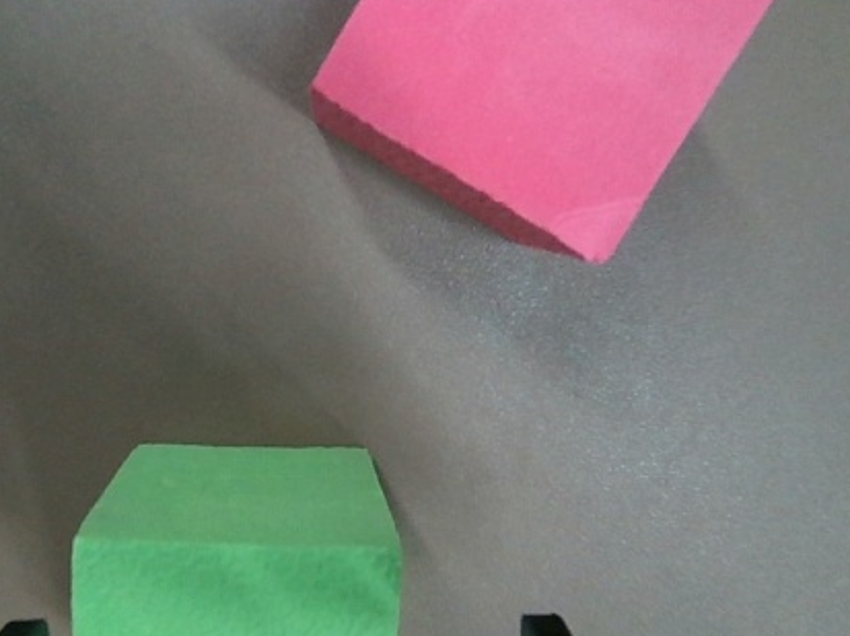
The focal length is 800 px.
Split the photo with one vertical cut so the pink block at pixel (x=548, y=25) and the green block at pixel (x=237, y=569) land in different parts: is the pink block at pixel (x=548, y=25) in the left or right part?
Options: right | left
right
From the camera's view, which side of the green block at pixel (x=237, y=569) should I push, left or right, to slide it away from the pink block at pixel (x=548, y=25)?
Options: left | right
right
